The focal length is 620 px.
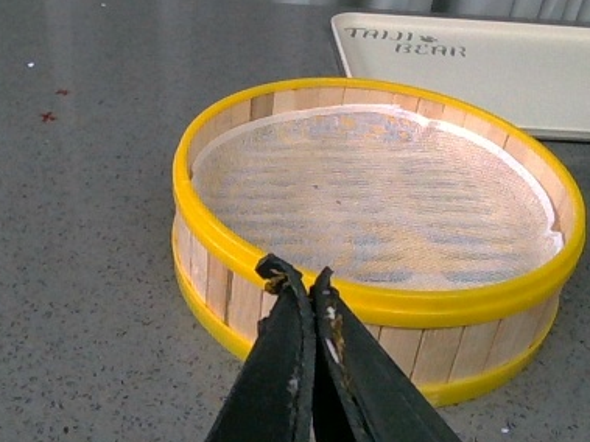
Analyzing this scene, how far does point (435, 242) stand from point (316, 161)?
0.098 metres

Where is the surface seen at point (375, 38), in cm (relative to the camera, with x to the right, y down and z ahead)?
(9.1, -20.7, 69.8)

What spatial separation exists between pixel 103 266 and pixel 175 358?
3.12 inches

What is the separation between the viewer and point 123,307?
0.326 m

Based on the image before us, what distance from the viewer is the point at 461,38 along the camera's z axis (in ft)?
2.374

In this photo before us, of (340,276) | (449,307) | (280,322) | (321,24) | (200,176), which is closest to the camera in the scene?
(280,322)

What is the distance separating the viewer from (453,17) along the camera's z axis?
0.766 m

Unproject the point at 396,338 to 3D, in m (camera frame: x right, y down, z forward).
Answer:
(0.042, 0.049, 0.270)

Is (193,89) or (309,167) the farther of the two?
(193,89)

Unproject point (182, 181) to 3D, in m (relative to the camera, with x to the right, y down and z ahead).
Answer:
(-0.057, -0.020, 0.311)

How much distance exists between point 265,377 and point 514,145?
35.0cm

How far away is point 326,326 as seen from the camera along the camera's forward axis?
8.7cm

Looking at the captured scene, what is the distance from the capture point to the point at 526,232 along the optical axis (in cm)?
36.0

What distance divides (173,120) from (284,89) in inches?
4.74

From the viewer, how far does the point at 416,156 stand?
1.394ft

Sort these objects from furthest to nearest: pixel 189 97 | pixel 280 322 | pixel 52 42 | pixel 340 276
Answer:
pixel 52 42 > pixel 189 97 > pixel 340 276 > pixel 280 322

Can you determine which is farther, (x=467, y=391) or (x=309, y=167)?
(x=309, y=167)

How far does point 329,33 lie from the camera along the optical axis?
2.302 feet

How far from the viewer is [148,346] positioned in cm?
30.7

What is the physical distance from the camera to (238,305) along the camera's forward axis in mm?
289

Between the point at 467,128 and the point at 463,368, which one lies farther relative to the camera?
the point at 467,128

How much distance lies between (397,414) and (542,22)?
804mm

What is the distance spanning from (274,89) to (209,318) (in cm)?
17.2
